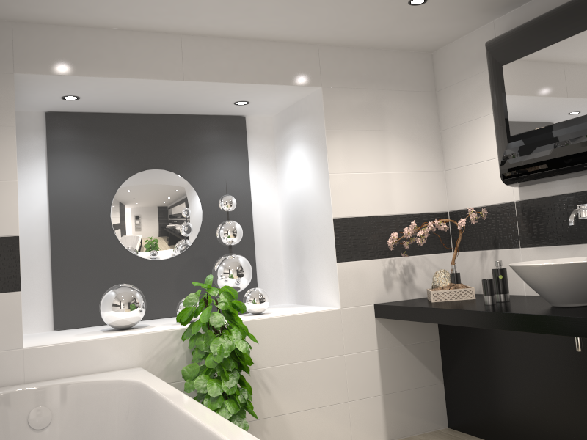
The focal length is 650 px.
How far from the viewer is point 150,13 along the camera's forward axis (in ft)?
11.3

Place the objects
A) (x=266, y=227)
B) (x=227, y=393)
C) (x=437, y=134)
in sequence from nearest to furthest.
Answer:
(x=227, y=393)
(x=437, y=134)
(x=266, y=227)

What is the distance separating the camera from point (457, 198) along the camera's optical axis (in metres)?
4.33

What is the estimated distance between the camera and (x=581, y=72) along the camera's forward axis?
3019 mm

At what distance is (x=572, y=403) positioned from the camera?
10.8 feet

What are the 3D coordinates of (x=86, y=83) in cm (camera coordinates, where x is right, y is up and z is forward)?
(-116, 77, 367)

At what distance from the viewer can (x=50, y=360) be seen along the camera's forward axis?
3351mm

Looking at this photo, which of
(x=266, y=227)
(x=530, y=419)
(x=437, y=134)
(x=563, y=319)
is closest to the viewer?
(x=563, y=319)

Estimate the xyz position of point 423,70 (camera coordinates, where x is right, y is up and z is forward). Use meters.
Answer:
(0.91, 1.04, 4.45)

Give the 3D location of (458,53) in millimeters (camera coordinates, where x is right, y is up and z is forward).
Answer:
(1093, 1103, 4232)

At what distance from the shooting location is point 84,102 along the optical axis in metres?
4.06

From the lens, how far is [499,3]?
3.62 meters

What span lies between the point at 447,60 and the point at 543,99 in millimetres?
1216

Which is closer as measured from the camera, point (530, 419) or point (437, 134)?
point (530, 419)

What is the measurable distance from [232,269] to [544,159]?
78.6 inches

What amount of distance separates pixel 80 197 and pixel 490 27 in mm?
2819

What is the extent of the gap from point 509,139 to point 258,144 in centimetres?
196

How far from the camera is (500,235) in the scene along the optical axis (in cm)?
397

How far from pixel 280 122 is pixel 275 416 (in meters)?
2.06

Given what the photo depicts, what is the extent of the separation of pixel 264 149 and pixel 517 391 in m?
2.40

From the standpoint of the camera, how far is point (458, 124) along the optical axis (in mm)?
4271

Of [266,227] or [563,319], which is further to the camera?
[266,227]
